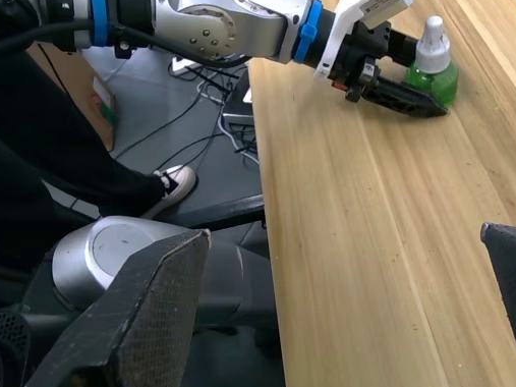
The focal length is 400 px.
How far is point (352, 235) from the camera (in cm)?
32.8
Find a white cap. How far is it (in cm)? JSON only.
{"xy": [432, 50], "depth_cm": 33.9}
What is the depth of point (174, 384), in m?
0.078
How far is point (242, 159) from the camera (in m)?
1.245
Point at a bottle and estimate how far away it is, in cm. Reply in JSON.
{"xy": [432, 73], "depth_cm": 35.4}
